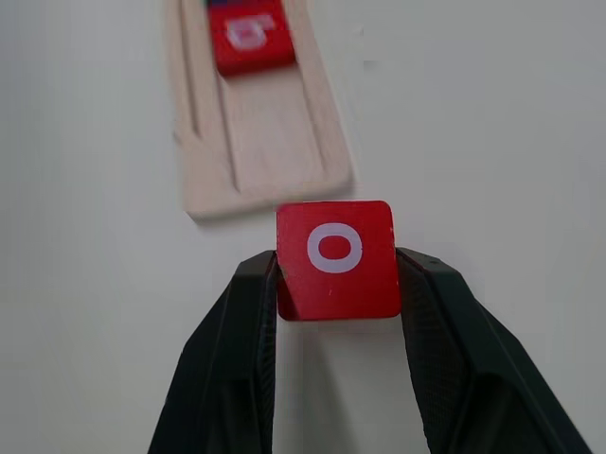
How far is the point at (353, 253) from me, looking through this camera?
9.5 cm

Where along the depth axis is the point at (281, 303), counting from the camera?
9.2 cm

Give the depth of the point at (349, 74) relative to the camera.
14.6 cm

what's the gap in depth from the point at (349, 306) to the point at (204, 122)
4.5 cm

